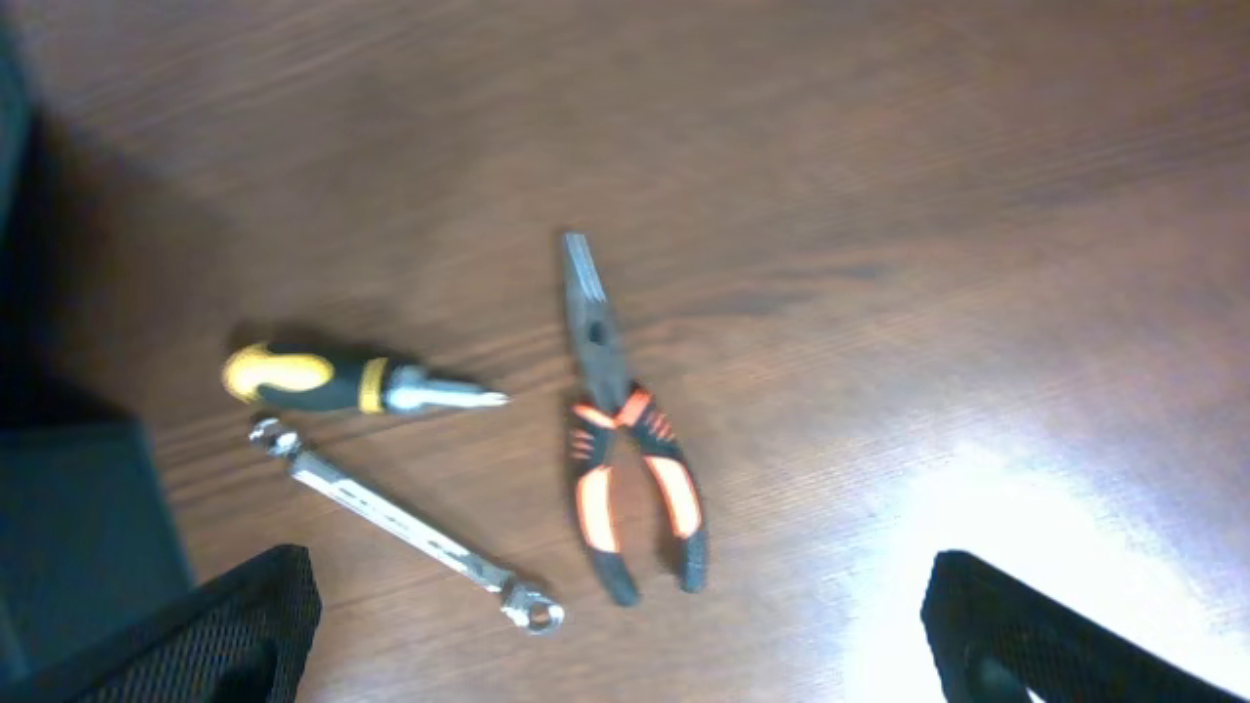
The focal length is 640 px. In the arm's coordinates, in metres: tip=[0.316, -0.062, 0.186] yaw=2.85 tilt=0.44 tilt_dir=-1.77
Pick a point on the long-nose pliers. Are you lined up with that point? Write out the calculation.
Long-nose pliers: pixel (622, 409)
Where the gripper would land: (640, 434)
Gap right in the image ≈ -0.009 m
Gap up in the image ≈ 0.011 m
Image right, in the arm's axes = (cos(yaw), sin(yaw)) = (cos(2.85), sin(2.85)) = (-0.958, 0.287)
Image up, in the arm's axes = (-sin(yaw), cos(yaw)) = (-0.287, -0.958)
Move = gap right × image right + gap up × image up = -0.009 × (-0.958, 0.287) + 0.011 × (-0.287, -0.958) = (0.005, -0.013) m
Goal = tip + move = (0.316, -0.062) + (0.005, -0.013) = (0.321, -0.075) m
Length of the move = √(0.005² + (-0.013)²) = 0.014 m
Lined up (within 0.02 m)? 0.014 < 0.02, so yes
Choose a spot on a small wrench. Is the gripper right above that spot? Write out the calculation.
Small wrench: pixel (532, 608)
Where the gripper would land: (640, 434)
Gap right in the image ≈ -0.051 m
Gap up in the image ≈ -0.083 m
Image right, in the arm's axes = (cos(yaw), sin(yaw)) = (cos(2.85), sin(2.85)) = (-0.958, 0.287)
Image up, in the arm's axes = (-sin(yaw), cos(yaw)) = (-0.287, -0.958)
Move = gap right × image right + gap up × image up = -0.051 × (-0.958, 0.287) + (-0.083) × (-0.287, -0.958) = (0.073, 0.065) m
Goal = tip + move = (0.316, -0.062) + (0.073, 0.065) = (0.389, 0.003) m
Length of the move = √(0.073² + 0.065²) = 0.098 m
Lined up (within 0.02 m)? 0.098 ≥ 0.02, so no
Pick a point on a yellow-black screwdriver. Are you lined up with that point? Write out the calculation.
Yellow-black screwdriver: pixel (297, 377)
Where the gripper would land: (640, 434)
Gap right in the image ≈ -0.145 m
Gap up in the image ≈ 0.025 m
Image right, in the arm's axes = (cos(yaw), sin(yaw)) = (cos(2.85), sin(2.85)) = (-0.958, 0.287)
Image up, in the arm's axes = (-sin(yaw), cos(yaw)) = (-0.287, -0.958)
Move = gap right × image right + gap up × image up = -0.145 × (-0.958, 0.287) + 0.025 × (-0.287, -0.958) = (0.132, -0.066) m
Goal = tip + move = (0.316, -0.062) + (0.132, -0.066) = (0.448, -0.128) m
Length of the move = √(0.132² + (-0.066)²) = 0.148 m
Lined up (within 0.02 m)? 0.148 ≥ 0.02, so no
